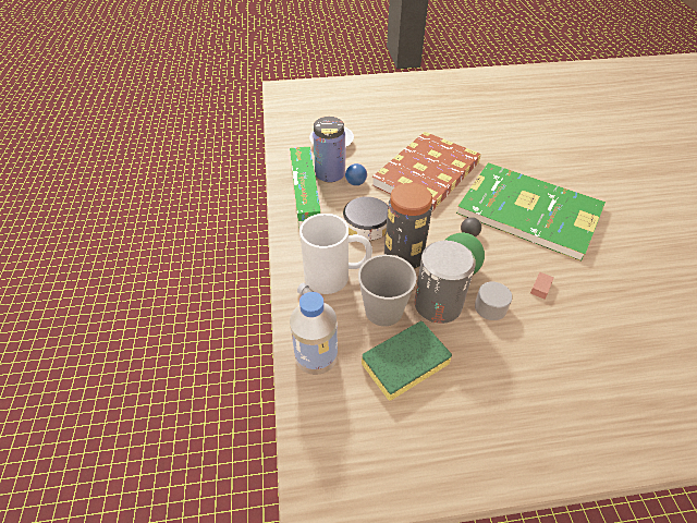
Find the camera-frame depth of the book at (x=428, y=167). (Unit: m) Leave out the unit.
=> 0.942
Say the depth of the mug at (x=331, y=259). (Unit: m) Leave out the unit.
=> 0.700
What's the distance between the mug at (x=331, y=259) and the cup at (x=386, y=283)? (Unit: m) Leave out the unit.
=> 0.096
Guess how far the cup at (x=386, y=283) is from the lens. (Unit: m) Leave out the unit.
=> 0.733
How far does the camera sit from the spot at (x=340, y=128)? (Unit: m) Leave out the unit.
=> 0.866
